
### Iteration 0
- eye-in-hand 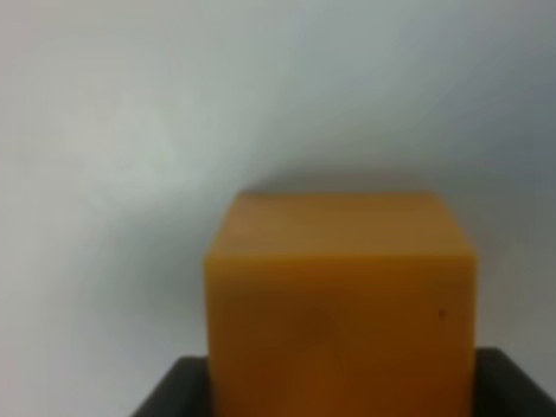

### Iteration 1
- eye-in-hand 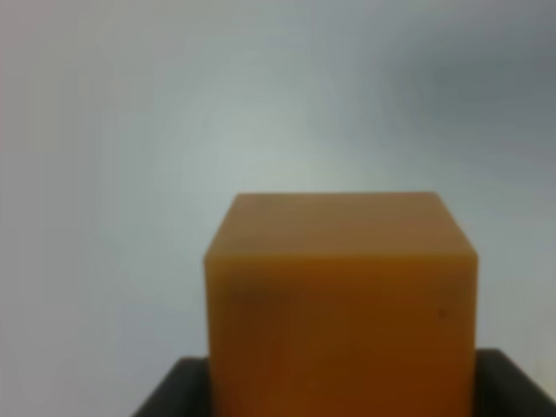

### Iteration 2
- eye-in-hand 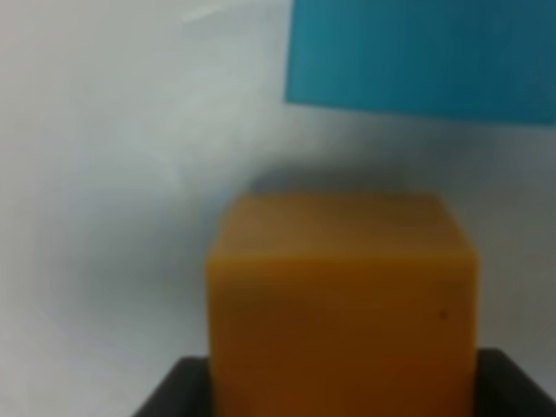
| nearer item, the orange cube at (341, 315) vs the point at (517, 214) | the orange cube at (341, 315) |
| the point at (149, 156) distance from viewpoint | 15.0 cm |
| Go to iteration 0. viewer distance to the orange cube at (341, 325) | 11.5 cm |
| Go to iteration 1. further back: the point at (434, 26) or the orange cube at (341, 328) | the point at (434, 26) |
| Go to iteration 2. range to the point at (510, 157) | 14.1 cm |
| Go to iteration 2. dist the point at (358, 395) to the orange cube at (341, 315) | 1.3 cm |
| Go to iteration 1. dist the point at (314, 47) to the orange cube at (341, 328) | 15.1 cm |
